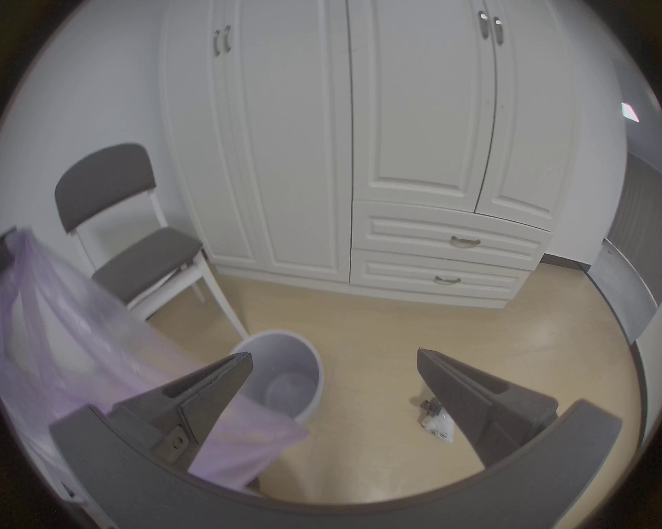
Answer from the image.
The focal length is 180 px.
Measured in 3D, the distance from the point at x=397, y=185 to the point at x=340, y=108 is 27.3 cm.
The distance separating the point at x=232, y=247 and the point at x=171, y=276 is roughly 47.6 cm.
The camera is separated from the point at x=340, y=108 by 38.7 cm.
Relative to the camera, the point at x=171, y=276 sits at a depth of 34.9 cm.
